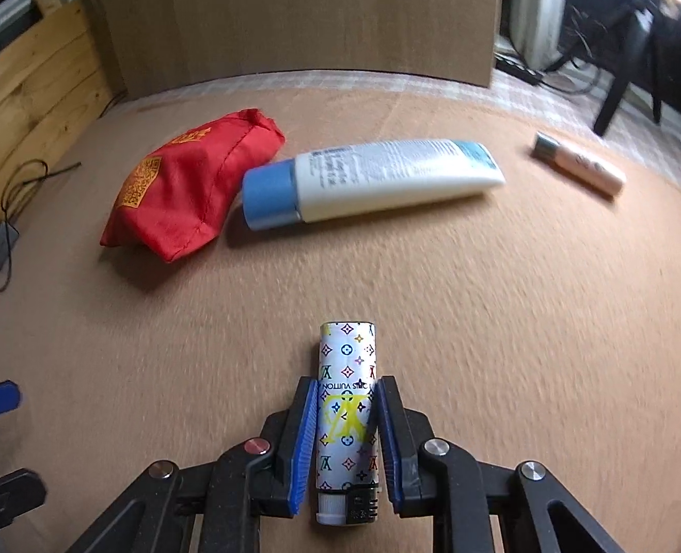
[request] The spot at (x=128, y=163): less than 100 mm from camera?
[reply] no
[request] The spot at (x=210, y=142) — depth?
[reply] 166 mm
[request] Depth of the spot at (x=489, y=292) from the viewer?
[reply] 141 mm
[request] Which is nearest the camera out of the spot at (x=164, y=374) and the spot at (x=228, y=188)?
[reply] the spot at (x=164, y=374)
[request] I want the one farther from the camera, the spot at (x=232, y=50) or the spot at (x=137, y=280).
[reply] the spot at (x=232, y=50)
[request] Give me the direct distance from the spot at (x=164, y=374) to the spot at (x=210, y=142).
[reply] 134 mm
